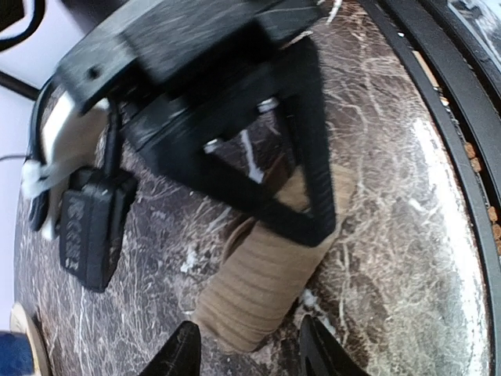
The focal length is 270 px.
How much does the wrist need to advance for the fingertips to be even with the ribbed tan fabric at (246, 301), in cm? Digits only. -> 2.3
